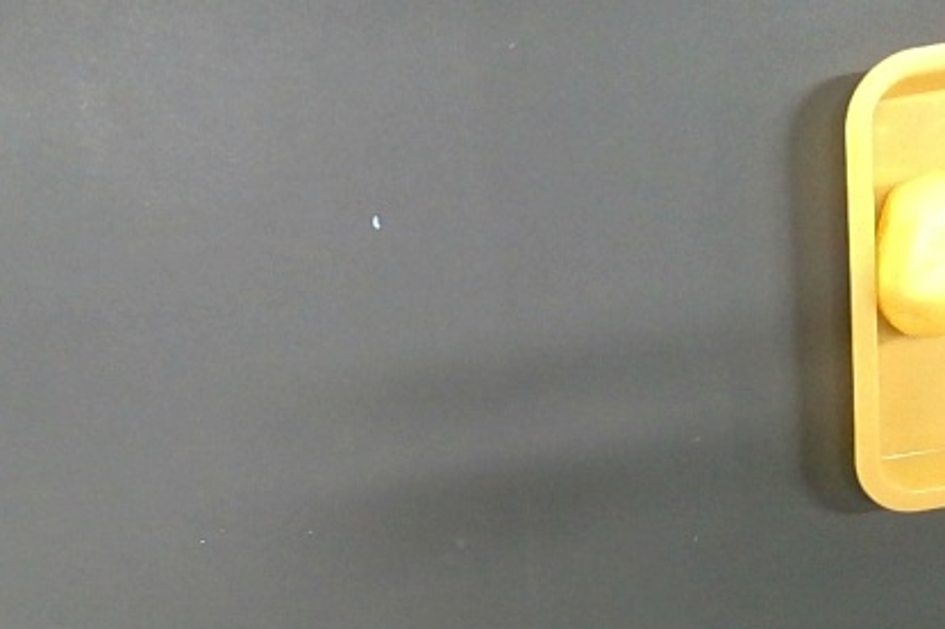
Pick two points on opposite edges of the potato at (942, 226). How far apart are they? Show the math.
Real size ≈ 9.0 cm
Edge pixels: (942, 169), (942, 334)
Apparent size = 334 - 169 = 165 px
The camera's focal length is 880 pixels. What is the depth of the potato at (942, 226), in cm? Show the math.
Distance = focal length × real size / apparent size = 880 × 9.0 / 165 = 48.0 cm
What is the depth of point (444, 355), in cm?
51.9
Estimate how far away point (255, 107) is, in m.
0.487
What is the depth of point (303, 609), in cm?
55.2
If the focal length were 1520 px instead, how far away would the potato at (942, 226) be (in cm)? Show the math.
Distance = focal length × real size / apparent size = 1520 × 9.0 / 165 = 82.9 cm
